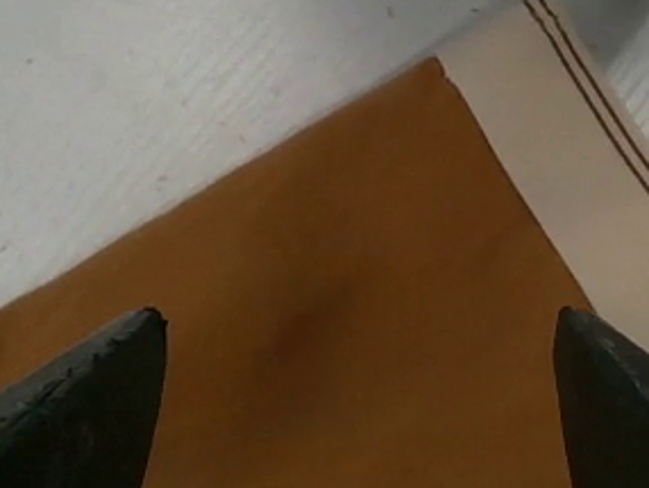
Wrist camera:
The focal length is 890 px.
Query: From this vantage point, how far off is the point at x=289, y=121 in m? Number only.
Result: 0.243
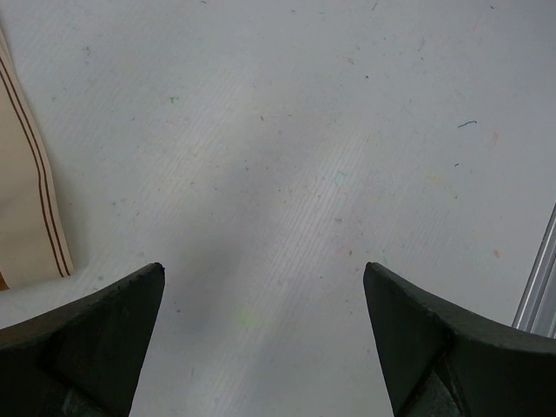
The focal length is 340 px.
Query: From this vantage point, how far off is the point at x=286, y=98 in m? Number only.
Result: 0.283
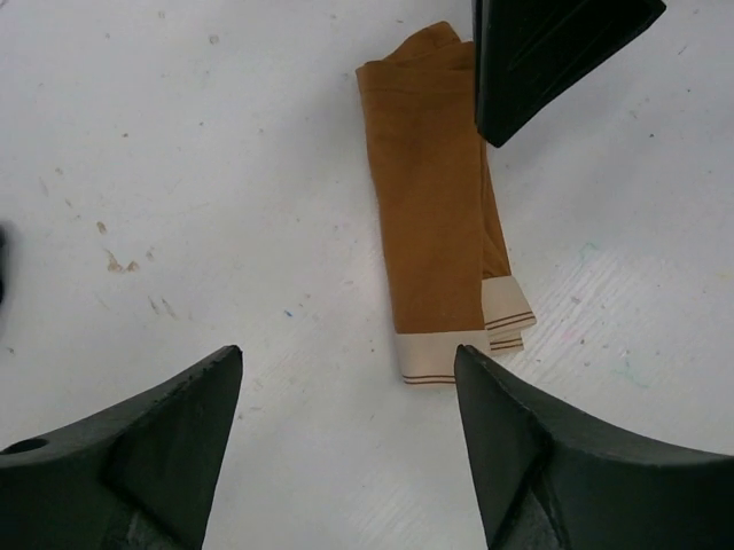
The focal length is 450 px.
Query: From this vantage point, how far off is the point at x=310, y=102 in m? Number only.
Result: 0.326
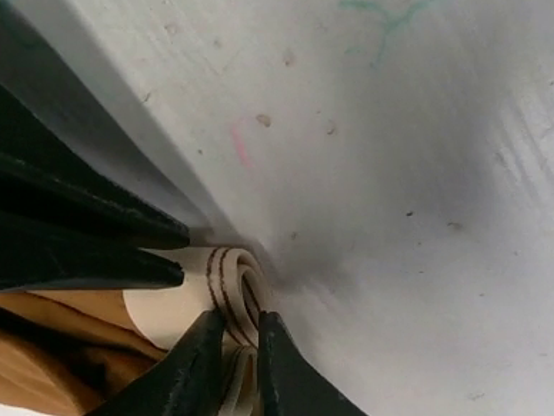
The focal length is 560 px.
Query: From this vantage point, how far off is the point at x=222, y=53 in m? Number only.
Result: 0.121
